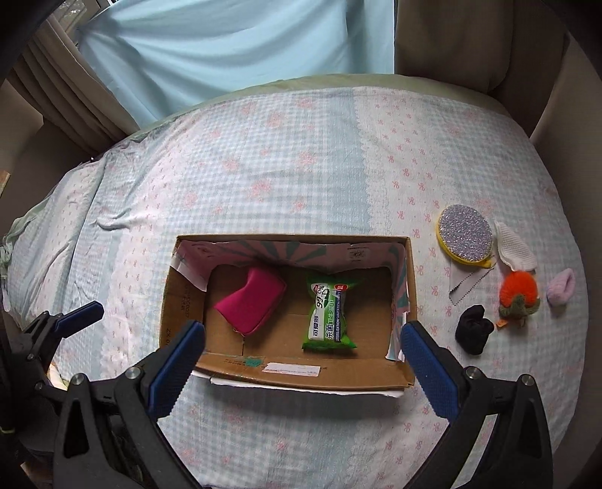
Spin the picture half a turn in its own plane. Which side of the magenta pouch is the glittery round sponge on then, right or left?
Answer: left
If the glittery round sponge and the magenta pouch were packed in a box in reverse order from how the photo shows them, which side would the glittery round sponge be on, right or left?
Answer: left
